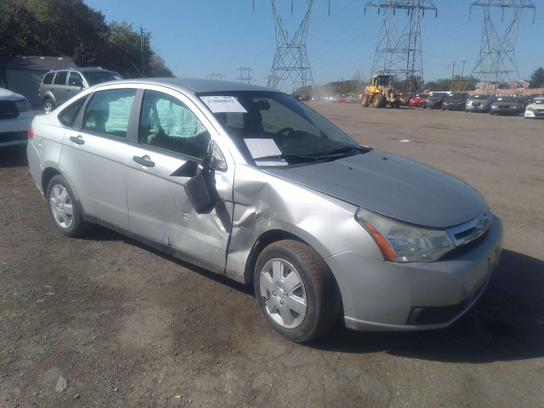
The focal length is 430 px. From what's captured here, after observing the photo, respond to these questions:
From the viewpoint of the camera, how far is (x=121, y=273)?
3.93 metres

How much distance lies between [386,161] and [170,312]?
2.17m

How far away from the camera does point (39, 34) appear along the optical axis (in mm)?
38835

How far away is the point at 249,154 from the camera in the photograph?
3.20 metres

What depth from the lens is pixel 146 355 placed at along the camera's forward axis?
2799 millimetres

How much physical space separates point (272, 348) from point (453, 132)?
16182 millimetres

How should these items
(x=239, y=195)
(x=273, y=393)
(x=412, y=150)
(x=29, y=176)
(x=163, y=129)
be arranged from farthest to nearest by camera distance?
1. (x=412, y=150)
2. (x=29, y=176)
3. (x=163, y=129)
4. (x=239, y=195)
5. (x=273, y=393)

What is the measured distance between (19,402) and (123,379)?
0.55 m

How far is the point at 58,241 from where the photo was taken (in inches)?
181

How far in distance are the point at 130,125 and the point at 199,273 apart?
4.83 feet

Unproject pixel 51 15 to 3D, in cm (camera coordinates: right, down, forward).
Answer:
(-2028, -1736, 3967)

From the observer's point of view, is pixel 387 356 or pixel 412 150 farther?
pixel 412 150

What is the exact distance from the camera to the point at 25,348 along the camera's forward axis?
112 inches

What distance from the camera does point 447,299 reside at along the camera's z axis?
2559 mm

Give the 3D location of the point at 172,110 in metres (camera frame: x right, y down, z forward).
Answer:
(-0.83, -0.78, 3.61)

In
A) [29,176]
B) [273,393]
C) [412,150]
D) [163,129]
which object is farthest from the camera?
[412,150]

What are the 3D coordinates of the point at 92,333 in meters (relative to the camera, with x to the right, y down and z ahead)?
(-1.27, 0.91, 3.02)

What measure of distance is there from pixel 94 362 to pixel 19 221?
3.24m

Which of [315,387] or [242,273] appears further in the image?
[242,273]

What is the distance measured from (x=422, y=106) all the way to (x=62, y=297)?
43949 millimetres

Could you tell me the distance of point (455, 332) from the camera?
3.08 metres

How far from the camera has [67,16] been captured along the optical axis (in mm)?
40585

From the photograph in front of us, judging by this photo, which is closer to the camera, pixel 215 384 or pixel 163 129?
pixel 215 384
